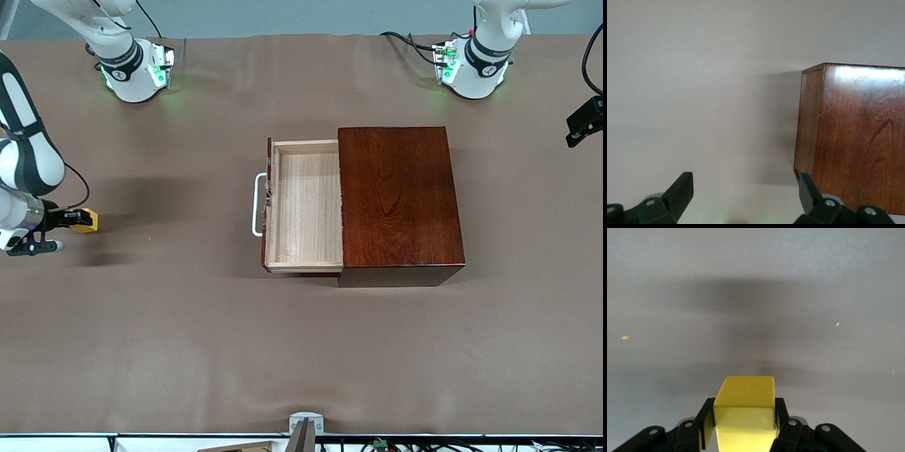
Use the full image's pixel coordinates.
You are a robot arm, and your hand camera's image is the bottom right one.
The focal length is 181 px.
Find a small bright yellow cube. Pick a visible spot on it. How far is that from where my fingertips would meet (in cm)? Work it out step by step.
Where the fingertips would meet: pixel (745, 406), depth ≈ 16.4 cm
Small bright yellow cube: pixel (745, 412), depth ≈ 13.4 cm
Forward = object depth − fingertip depth = 13.4 − 16.4 = -3.0 cm
Right of the fingertips ≈ 0.2 cm
Down from the fingertips ≈ -0.6 cm
Straight-line distance = √(forward² + right² + down²) = √((-3.0)² + 0.2² + (-0.6)²) = 3.1 cm
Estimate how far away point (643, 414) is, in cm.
26.5
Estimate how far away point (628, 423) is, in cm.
27.6
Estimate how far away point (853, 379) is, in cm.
20.3
